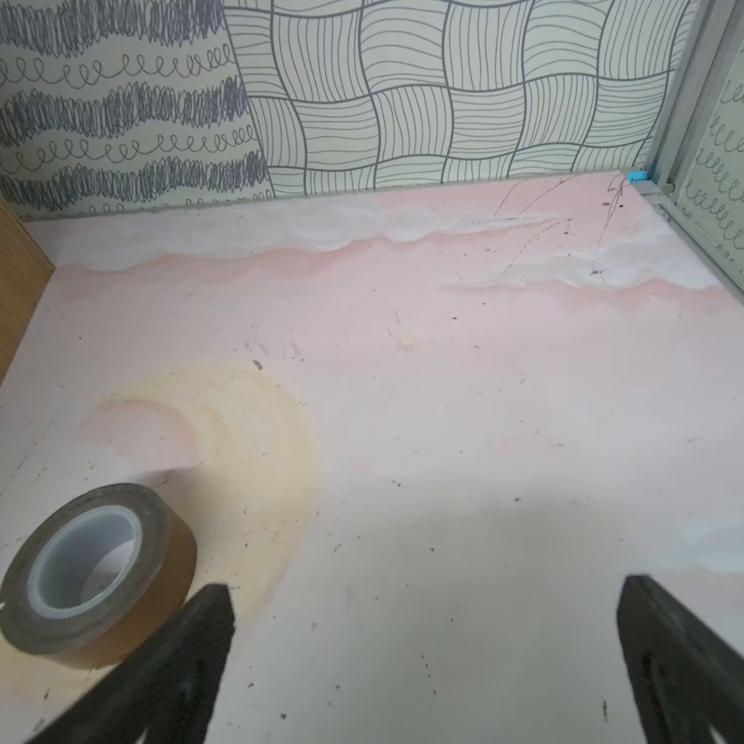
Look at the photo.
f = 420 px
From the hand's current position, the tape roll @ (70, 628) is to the left.
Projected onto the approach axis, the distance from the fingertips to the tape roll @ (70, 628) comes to 24 mm.
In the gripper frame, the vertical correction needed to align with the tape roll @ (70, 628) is 49 mm down.
